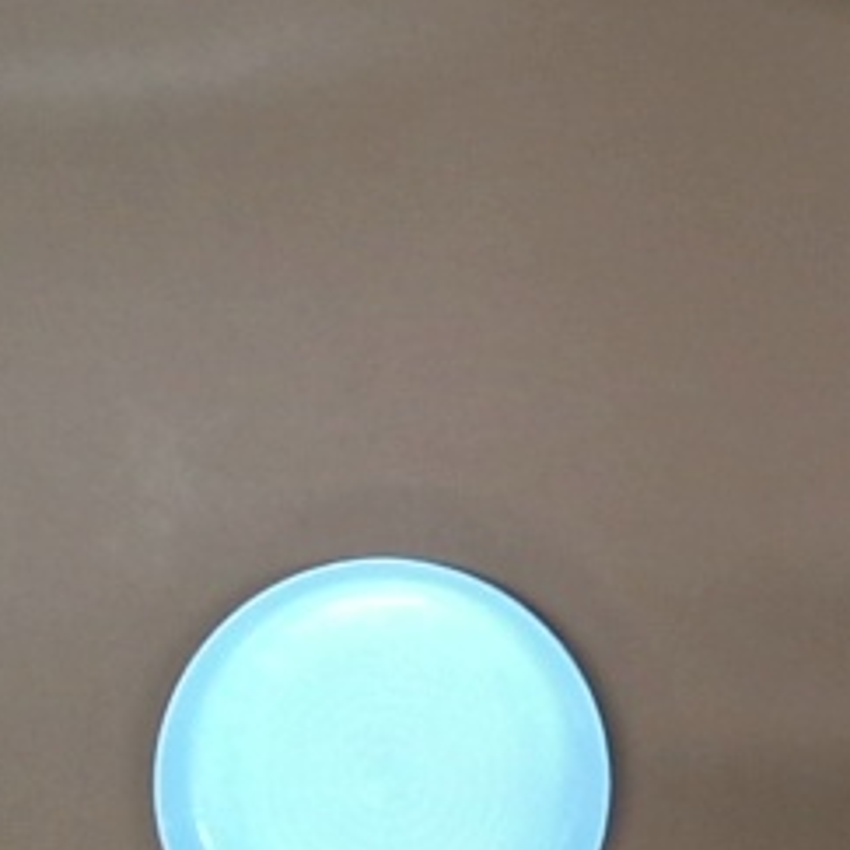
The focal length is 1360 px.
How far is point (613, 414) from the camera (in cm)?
57.6
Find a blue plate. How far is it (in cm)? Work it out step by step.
Position in the image: (383, 781)
Edge pixels: (155, 785), (610, 785)
Size in the image = 610 − 155 = 455 px
Physical size ≈ 18.7 cm
Depth = focal length × physical size / size in the image = 1360 × 18.7 / 455 = 55.9 cm
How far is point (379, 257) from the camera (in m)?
0.574
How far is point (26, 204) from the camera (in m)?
0.571
